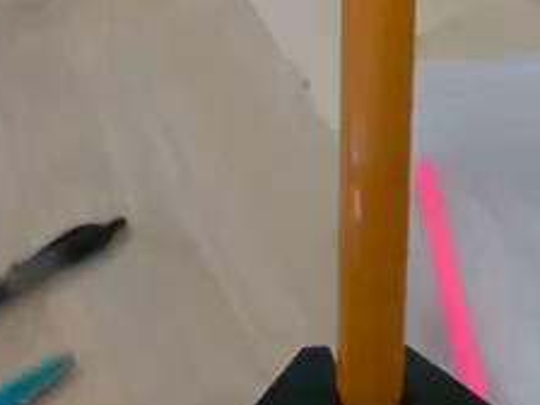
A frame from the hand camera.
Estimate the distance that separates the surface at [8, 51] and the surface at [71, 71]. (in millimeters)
The direct distance between the surface at [8, 51] and the surface at [71, 71] works out to 48 mm.
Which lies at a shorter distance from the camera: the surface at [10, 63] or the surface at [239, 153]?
Between the surface at [10, 63] and the surface at [239, 153], the lens is nearest to the surface at [239, 153].
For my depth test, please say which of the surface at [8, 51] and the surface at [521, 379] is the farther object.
From the camera's viewpoint, the farther of the surface at [8, 51] and the surface at [521, 379] is the surface at [8, 51].
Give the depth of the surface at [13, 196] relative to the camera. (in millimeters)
Relative to the camera, the surface at [13, 196] sits at a depth of 368 mm.
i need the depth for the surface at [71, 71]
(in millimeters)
From the lens, the surface at [71, 71] is about 403 mm away.
